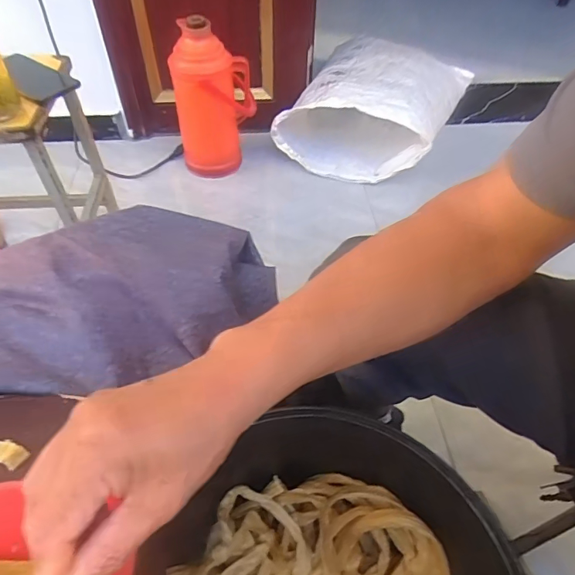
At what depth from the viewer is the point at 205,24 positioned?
1.054 m

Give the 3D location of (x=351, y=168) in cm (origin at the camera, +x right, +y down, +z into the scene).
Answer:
(18.3, -34.0, 130.3)

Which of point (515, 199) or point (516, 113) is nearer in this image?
point (515, 199)

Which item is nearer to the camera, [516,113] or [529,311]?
[529,311]

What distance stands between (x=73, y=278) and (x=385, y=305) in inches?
12.89

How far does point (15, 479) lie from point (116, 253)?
24.8 cm

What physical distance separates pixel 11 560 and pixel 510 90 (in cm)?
189.9

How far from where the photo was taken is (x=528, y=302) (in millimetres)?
410

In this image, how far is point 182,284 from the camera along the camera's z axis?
0.511 meters

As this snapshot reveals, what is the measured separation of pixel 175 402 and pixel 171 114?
1.347 meters

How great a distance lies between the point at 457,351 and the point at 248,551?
1.026 feet

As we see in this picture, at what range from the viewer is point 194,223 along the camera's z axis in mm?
609

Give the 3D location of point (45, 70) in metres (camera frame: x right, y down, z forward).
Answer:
(-0.394, -0.353, 0.741)

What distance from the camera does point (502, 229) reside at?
30.9cm

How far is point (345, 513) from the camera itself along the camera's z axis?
469mm

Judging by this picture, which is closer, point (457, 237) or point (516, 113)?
point (457, 237)

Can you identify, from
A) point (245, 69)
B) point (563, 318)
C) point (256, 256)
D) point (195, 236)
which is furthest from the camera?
point (245, 69)

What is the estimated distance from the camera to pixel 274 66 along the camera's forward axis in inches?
56.99

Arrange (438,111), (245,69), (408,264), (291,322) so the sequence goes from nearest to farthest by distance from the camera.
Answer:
(291,322) < (408,264) < (245,69) < (438,111)

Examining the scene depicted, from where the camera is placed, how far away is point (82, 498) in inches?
8.07

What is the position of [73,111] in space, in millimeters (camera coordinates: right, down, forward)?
(-397, -325, 840)

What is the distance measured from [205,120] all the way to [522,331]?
1007 millimetres

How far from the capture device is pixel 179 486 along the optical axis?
0.228 metres
